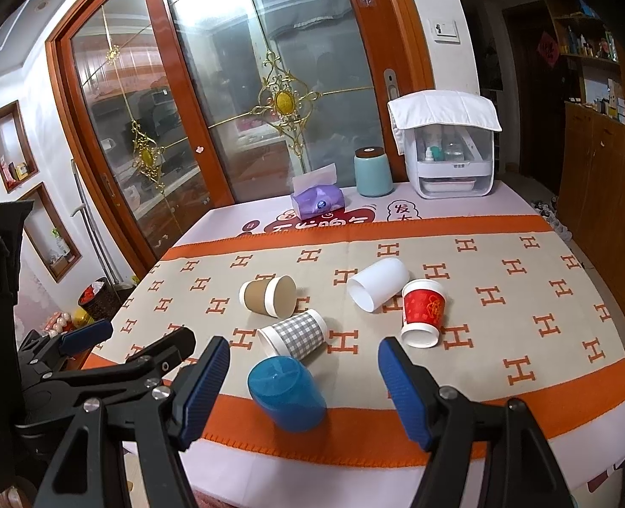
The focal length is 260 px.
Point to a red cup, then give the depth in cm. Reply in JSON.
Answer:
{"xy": [422, 313], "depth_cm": 31.5}

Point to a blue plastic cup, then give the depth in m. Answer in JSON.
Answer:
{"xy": [287, 393], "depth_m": 0.226}

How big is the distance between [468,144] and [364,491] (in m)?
0.760

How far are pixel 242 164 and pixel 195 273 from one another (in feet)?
1.610

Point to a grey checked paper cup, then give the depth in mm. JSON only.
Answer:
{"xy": [292, 333], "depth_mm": 333}

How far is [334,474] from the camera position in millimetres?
215

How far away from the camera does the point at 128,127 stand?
1069 millimetres

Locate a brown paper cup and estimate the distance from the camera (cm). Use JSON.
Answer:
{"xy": [268, 296], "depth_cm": 40.8}

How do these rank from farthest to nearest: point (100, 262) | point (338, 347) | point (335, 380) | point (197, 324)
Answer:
1. point (100, 262)
2. point (197, 324)
3. point (338, 347)
4. point (335, 380)

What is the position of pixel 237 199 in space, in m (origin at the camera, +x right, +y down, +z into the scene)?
(-0.304, -0.224, 1.012)

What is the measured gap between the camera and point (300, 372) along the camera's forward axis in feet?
0.787

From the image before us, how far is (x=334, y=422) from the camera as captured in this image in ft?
0.894

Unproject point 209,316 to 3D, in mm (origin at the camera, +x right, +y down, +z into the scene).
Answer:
(-209, 124, 486)

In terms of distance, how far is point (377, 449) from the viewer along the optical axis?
231mm

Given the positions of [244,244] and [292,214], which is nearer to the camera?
[244,244]

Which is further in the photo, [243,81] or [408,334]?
[243,81]

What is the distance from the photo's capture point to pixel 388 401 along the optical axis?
27.9cm

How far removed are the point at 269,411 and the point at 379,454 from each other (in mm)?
138

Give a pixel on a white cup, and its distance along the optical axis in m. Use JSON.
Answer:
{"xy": [377, 283], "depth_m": 0.390}

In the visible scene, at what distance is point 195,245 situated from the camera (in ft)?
2.514

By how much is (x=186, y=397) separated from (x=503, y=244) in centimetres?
60.8

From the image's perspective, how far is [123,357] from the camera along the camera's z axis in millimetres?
423
